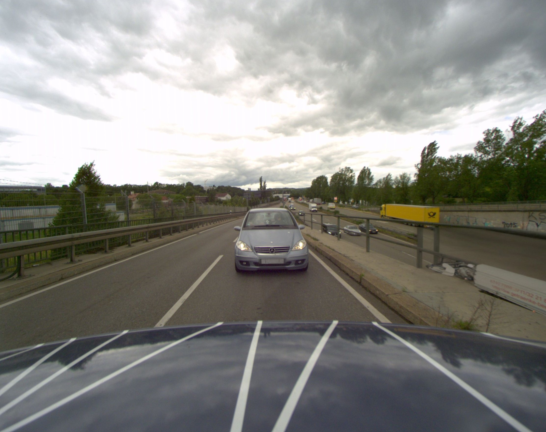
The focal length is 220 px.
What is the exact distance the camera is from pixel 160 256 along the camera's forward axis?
7.95 meters

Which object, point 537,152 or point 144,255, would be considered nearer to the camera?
point 144,255

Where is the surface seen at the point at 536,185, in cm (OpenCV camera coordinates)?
(4973, -589, 4558)

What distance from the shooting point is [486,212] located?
121 ft

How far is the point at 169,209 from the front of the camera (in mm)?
14338

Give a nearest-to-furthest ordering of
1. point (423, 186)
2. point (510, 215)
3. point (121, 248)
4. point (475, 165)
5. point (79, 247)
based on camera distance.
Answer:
1. point (79, 247)
2. point (121, 248)
3. point (510, 215)
4. point (475, 165)
5. point (423, 186)

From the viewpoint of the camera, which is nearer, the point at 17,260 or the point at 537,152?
the point at 17,260

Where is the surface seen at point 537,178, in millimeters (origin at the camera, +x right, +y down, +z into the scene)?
(47560, -6817, 43438)

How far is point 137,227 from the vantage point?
33.6 feet

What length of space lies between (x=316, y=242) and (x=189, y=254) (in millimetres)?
5048

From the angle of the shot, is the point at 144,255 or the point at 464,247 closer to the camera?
the point at 144,255

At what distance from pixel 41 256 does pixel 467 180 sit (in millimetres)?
76070

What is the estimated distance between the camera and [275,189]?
227 ft

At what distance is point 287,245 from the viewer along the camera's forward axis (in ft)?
17.4

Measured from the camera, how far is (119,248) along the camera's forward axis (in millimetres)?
8808

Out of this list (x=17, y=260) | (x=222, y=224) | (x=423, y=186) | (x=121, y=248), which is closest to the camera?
(x=17, y=260)

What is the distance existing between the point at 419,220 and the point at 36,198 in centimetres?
5053

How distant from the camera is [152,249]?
9204 mm

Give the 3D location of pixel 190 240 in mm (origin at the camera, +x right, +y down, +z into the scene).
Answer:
(-4575, 1358, 11992)

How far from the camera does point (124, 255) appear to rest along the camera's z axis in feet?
25.1

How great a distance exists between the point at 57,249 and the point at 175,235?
25.8ft

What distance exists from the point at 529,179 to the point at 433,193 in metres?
16.7

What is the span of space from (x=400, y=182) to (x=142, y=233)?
89.1m
